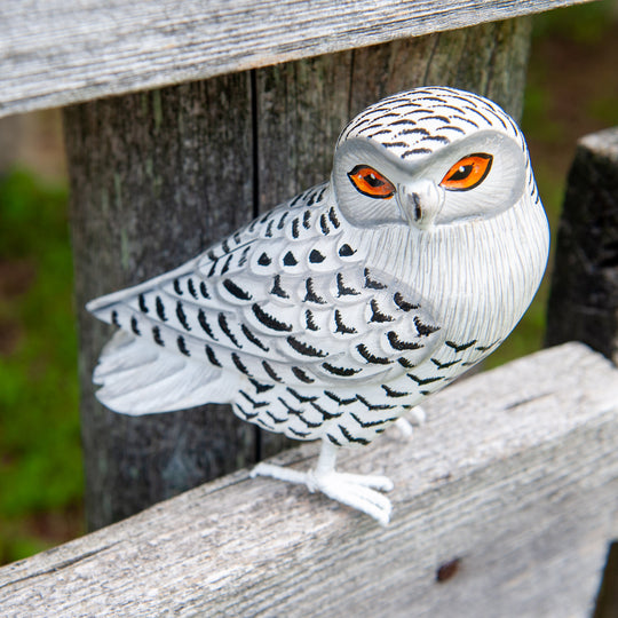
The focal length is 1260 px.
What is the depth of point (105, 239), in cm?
36.4
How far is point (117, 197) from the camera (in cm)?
35.4
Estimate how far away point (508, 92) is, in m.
0.368
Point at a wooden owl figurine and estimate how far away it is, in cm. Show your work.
Location: (346, 290)
Edge pixels: (126, 413), (528, 166)
Apparent span = √((528 − 126)² + (413 − 166)²) = 472 px
Real span ≈ 11.5 cm
Distance = focal length × real span ÷ apparent span = 1260 × 11.5 ÷ 472 = 30.7 cm
